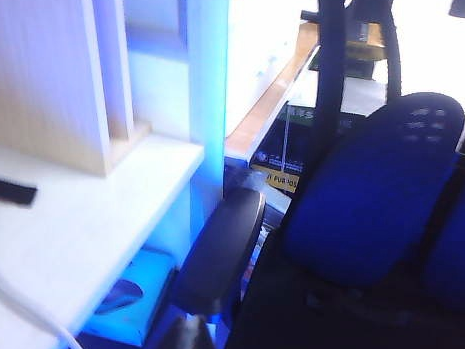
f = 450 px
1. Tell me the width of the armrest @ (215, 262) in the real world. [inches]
3
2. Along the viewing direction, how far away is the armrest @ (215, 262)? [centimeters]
61
